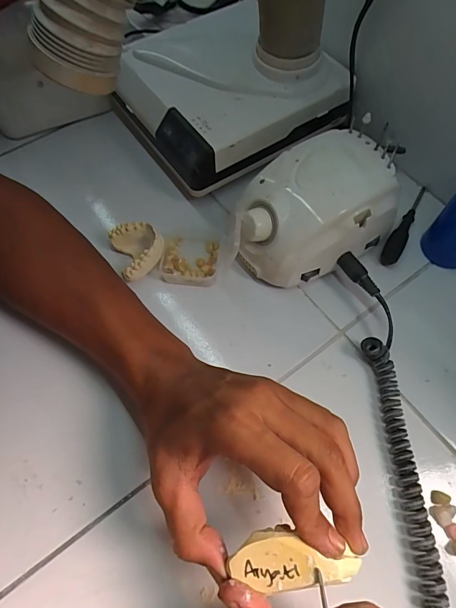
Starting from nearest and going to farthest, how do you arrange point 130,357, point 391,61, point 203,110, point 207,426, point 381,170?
point 207,426 → point 130,357 → point 381,170 → point 203,110 → point 391,61

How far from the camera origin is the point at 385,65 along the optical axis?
0.383 metres

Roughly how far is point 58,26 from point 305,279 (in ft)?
0.833

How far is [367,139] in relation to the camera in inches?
12.80

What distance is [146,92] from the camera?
1.171ft

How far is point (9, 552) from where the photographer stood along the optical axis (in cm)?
26.3

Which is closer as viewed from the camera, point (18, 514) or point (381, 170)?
point (18, 514)

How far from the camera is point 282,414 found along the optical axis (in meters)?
0.220

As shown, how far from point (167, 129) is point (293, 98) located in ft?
0.423

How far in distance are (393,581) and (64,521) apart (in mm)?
238

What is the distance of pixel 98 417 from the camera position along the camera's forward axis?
0.978 feet

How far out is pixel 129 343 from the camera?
274 millimetres

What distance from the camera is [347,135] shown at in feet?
1.076

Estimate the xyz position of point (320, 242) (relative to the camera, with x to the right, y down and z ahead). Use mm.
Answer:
(77, -52, 310)

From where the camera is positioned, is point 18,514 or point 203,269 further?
point 203,269

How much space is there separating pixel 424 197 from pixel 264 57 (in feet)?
0.721

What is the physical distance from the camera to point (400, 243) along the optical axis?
365 mm

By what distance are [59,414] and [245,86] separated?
33.7 centimetres

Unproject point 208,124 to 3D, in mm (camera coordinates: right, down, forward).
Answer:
(-18, -168, 343)

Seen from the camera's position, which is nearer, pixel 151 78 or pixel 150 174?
pixel 151 78

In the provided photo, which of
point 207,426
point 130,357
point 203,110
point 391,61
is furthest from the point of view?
point 391,61

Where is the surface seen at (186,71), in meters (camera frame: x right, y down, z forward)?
(-0.041, -0.227, 0.361)

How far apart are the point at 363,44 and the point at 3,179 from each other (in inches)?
14.29
